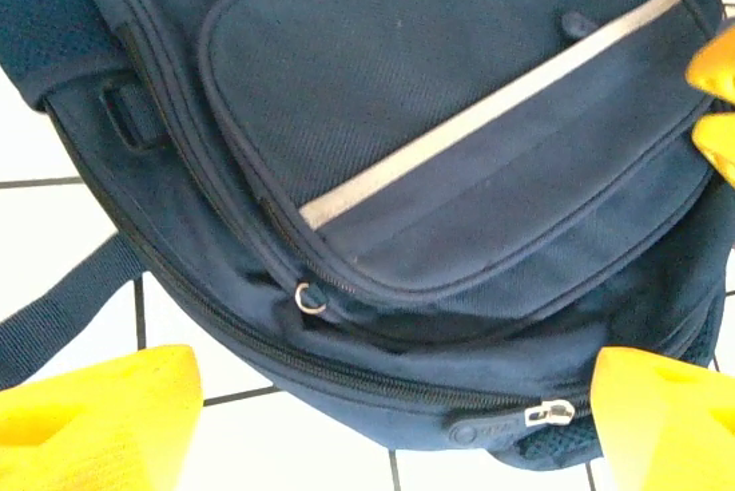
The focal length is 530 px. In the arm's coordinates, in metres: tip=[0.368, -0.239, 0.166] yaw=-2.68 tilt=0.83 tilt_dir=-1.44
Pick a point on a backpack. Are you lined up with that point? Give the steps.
Backpack: at (382, 134)
Where the gripper would land, going straight down: (293, 358)
Offset right in the image ≈ 0.028 m
Offset up in the image ≈ 0.086 m
Image right, in the arm's axes = (cos(yaw), sin(yaw)) = (cos(-2.68), sin(-2.68)) = (-0.895, -0.445)
Image up, in the arm's axes = (-sin(yaw), cos(yaw)) = (0.445, -0.895)
Move = offset right × image right + offset up × image up = 0.028 × (-0.895, -0.445) + 0.086 × (0.445, -0.895) = (0.013, -0.089) m
New position = tip + move = (0.368, -0.239) + (0.013, -0.089) = (0.381, -0.328) m
Distance to move = √(0.013² + (-0.089)²) = 0.090 m
Lined up (within 0.02 m)? 0.090 ≥ 0.02, so no
